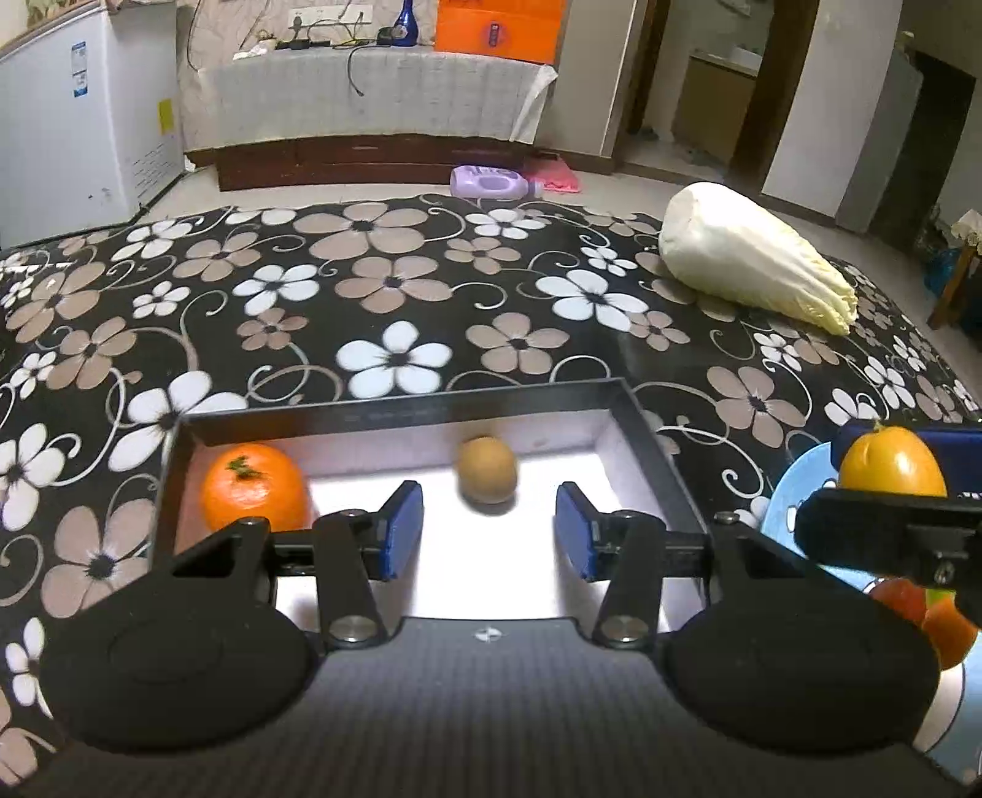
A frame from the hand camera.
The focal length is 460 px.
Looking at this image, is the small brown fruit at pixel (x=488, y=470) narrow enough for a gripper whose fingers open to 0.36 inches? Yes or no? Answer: no
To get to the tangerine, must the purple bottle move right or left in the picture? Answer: left
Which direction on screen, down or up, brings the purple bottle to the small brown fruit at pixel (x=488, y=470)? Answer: down
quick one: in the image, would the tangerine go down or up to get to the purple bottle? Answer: up
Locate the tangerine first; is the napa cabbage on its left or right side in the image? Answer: right
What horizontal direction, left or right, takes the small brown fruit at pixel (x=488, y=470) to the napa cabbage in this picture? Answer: right
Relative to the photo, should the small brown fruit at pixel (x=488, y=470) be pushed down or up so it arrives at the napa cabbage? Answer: up
